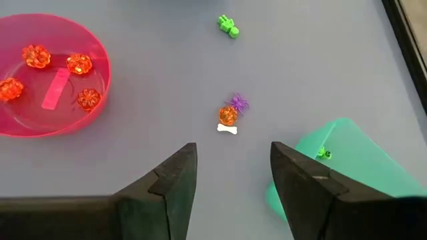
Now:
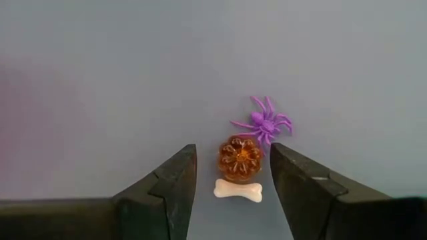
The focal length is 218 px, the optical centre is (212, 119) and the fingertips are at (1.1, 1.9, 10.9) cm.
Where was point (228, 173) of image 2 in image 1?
[223, 121]
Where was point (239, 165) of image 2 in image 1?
[228, 117]
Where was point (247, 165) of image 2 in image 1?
[231, 118]
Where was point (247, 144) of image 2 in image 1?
[231, 109]
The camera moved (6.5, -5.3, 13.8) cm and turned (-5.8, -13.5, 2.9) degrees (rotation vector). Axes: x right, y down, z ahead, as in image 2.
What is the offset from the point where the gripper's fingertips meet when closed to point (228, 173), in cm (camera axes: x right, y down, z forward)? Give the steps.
Match in image 1: (223, 121)
Lens distortion: small
Without the rotation = (223, 121) rotated by (5.8, 13.5, -2.9) degrees = (276, 96)
Shift in y = 96 - 173 = -77 px
Pixels from centre = 96 - 119 = -23 px
Depth = (focal length · move down - pixels from centre · move ahead) / shift = (218 · (-5.3) - (-23) · 13.8) / (-77) = (-1155.4 - (-317.4)) / (-77) = -838 / (-77) = 10.9 cm
Right of the camera = (x - centre x) · depth / focal length = (228 - 212) · 10.9 / 218 = 0.8 cm
Down from the camera = (y - centre y) · depth / focal length = (173 - 119) · 10.9 / 218 = 2.7 cm
From the fingertips = (right, down, depth) - fingertips = (0.8, 2.7, 10.9) - (1.1, 1.9, 10.9) = (-0.3, 0.8, 0.0) cm
Between the fingers? yes
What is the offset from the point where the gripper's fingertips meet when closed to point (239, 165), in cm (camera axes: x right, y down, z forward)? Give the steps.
Match in image 1: (228, 117)
Lens distortion: small
Without the rotation = (228, 117) rotated by (5.8, 13.5, -2.9) degrees = (281, 92)
Shift in y = 92 - 165 = -73 px
Pixels from centre = 92 - 119 = -27 px
Depth = (focal length · move down - pixels from centre · move ahead) / shift = (218 · (-5.3) - (-27) · 13.8) / (-73) = (-1155.4 - (-372.6)) / (-73) = -782.8 / (-73) = 10.7 cm
Right of the camera = (x - centre x) · depth / focal length = (239 - 212) · 10.7 / 218 = 1.3 cm
Down from the camera = (y - centre y) · depth / focal length = (165 - 119) · 10.7 / 218 = 2.3 cm
From the fingertips = (right, down, depth) - fingertips = (1.3, 2.3, 10.7) - (1.1, 1.9, 10.9) = (0.2, 0.4, -0.2) cm
Between the fingers? yes
